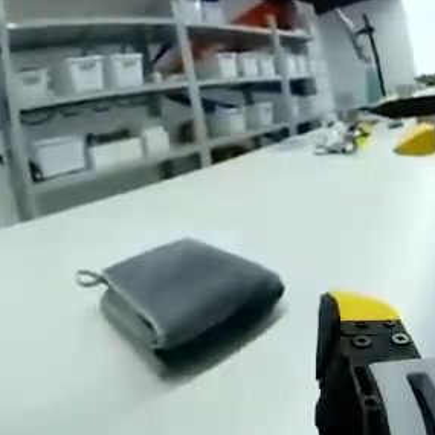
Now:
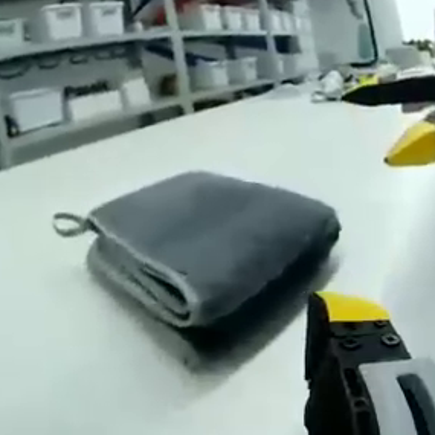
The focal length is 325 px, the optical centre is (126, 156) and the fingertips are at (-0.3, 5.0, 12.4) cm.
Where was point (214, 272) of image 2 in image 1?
[177, 315]
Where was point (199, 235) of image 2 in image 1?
[176, 291]
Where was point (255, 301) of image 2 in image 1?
[205, 336]
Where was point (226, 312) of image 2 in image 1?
[183, 340]
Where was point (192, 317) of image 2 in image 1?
[159, 343]
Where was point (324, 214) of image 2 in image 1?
[264, 277]
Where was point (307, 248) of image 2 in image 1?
[247, 302]
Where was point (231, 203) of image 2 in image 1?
[203, 268]
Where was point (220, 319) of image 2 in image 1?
[178, 345]
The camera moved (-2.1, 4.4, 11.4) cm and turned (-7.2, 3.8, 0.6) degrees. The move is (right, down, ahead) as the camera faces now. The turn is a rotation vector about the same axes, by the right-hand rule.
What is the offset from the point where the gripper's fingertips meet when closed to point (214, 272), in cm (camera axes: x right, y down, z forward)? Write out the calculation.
Match in image 1: (177, 315)
Lens distortion: noticeable, but triangulation still works here
Without the rotation = (177, 315) rotated by (7.2, -3.8, -0.6) degrees = (154, 266)
Parallax in x = 154 - 214 = -60 px
Pixels from centre = 154 - 126 = 28 px
Depth = (focal length * move right - pixels from centre * move ahead) / parallax = (325 * (-2.1) - 28 * 11.4) / (-60) = (-682.5 - 319.2) / (-60) = -1001.7 / (-60) = 16.7 cm
Right of the camera ~ 4.9 cm
Down from the camera ~ 6.4 cm
From the fingertips = (right, down, depth) - fingertips = (4.9, 6.4, 16.7) - (-0.3, 5.0, 12.4) = (5.2, 1.4, 4.3) cm
Would closing now pinch that exact spot? no
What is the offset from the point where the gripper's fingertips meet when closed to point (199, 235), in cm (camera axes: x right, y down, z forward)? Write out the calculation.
Match in image 1: (176, 291)
Lens distortion: noticeable, but triangulation still works here
Without the rotation = (176, 291) rotated by (7.2, -3.8, -0.6) degrees = (154, 244)
Parallax in x = 154 - 199 = -45 px
Pixels from centre = 154 - 126 = 28 px
Depth = (focal length * move right - pixels from centre * move ahead) / parallax = (325 * (-2.1) - 28 * 11.4) / (-45) = (-682.5 - 319.2) / (-45) = -1001.7 / (-45) = 22.3 cm
Right of the camera ~ 5.2 cm
Down from the camera ~ 5.7 cm
From the fingertips = (right, down, depth) - fingertips = (5.2, 5.7, 22.3) - (-0.3, 5.0, 12.4) = (5.5, 0.7, 9.9) cm
Would closing now pinch that exact spot? no
